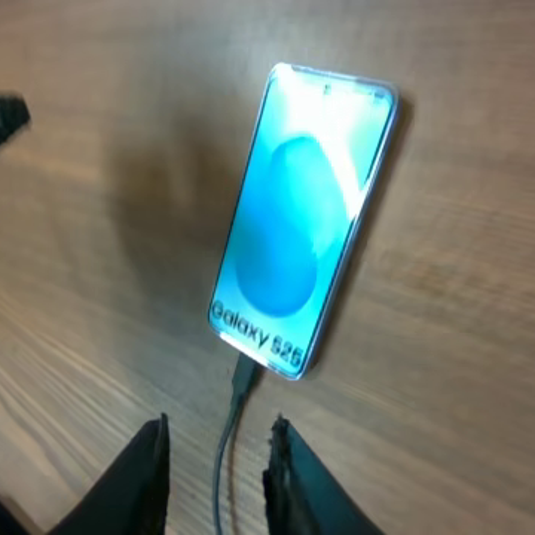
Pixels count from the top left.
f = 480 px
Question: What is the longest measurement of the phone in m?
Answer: Approximately 0.147 meters

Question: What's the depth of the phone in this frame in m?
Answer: Approximately 0.221 meters

